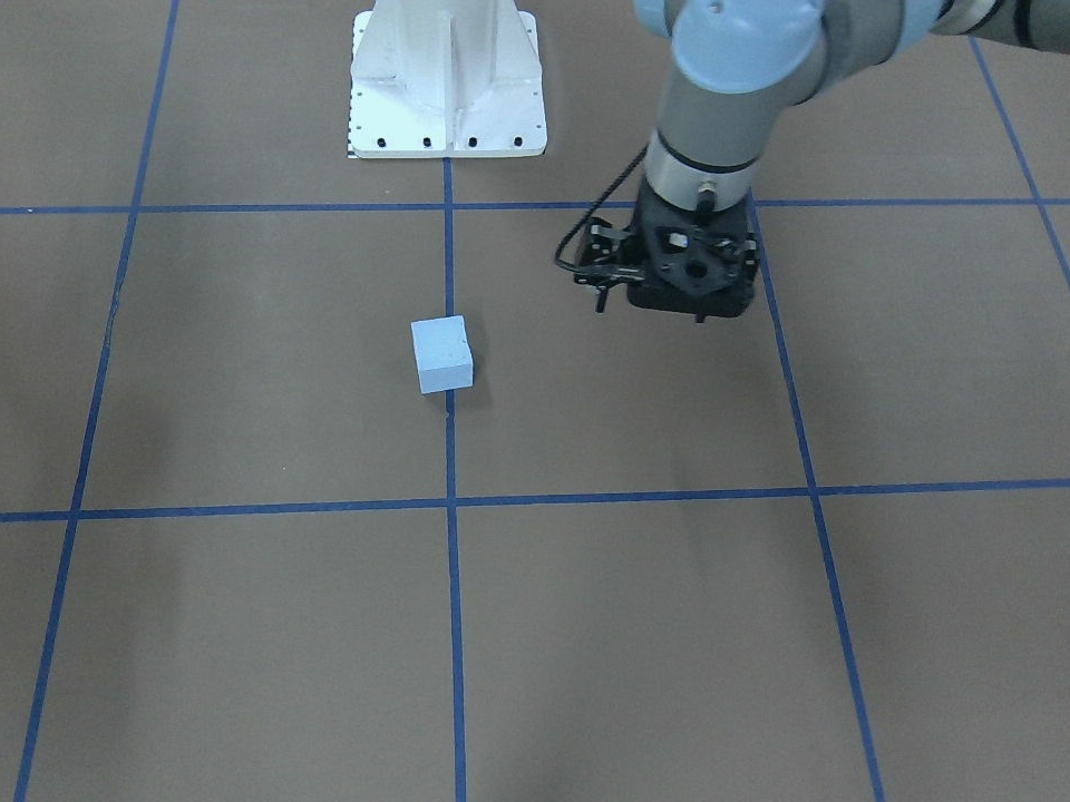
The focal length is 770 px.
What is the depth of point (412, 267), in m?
0.96
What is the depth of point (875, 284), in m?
0.98
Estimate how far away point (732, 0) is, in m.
0.42
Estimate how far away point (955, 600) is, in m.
0.81
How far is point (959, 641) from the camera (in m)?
0.80
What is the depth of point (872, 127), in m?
1.09
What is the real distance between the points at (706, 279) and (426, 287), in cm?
48.1
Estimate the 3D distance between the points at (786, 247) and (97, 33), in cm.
99.7
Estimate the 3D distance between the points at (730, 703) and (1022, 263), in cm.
70.5
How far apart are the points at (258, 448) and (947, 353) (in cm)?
82.2
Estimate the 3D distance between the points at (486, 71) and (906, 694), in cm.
88.9
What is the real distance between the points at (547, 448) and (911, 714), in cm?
44.9
